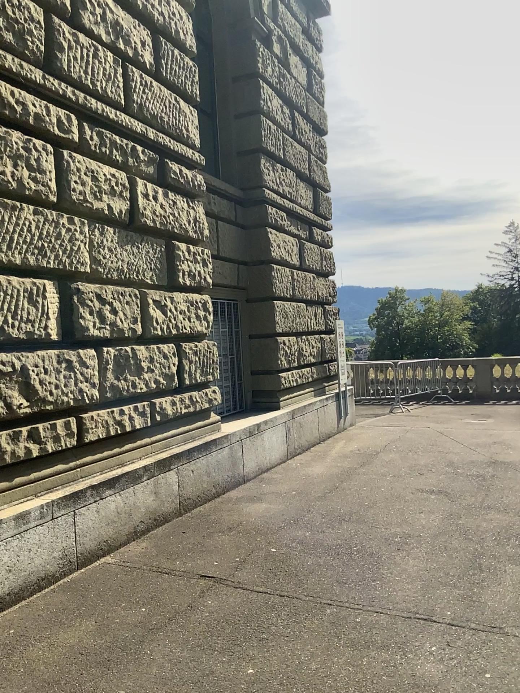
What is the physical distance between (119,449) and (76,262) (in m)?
1.56

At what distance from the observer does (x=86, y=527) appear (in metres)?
4.10

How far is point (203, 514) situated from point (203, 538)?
55 cm

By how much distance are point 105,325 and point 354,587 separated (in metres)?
2.73

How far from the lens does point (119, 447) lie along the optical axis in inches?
188

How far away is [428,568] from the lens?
3812mm

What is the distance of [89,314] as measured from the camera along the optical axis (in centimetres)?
455

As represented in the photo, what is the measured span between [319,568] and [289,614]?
622 millimetres

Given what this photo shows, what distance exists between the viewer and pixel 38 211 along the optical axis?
4090 millimetres

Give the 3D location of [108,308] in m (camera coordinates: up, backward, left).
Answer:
(0.25, -4.76, 1.24)

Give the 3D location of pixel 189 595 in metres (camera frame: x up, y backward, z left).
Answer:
(-1.57, -3.53, 0.42)

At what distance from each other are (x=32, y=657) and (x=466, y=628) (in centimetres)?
225

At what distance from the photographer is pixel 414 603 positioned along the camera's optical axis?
3.34 meters

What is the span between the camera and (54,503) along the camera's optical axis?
12.9 feet

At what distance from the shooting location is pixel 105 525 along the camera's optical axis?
14.0 feet

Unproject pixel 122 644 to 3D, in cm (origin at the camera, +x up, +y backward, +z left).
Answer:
(-159, -300, 71)

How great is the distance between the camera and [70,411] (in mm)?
4254
